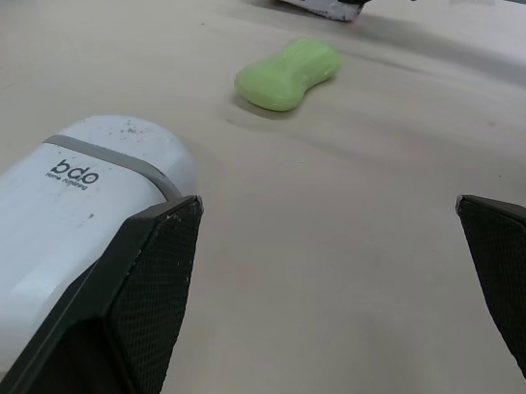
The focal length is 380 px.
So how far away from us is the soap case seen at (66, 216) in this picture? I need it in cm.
roughly 12.7 centimeters

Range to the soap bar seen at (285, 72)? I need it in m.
roughly 0.257 meters

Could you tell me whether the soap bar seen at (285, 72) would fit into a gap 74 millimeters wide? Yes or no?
yes

